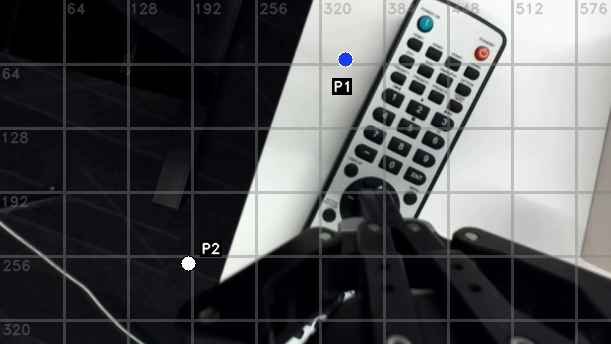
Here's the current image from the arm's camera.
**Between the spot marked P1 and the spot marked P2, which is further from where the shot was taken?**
spot marked P2

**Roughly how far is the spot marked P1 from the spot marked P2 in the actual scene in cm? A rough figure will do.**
83

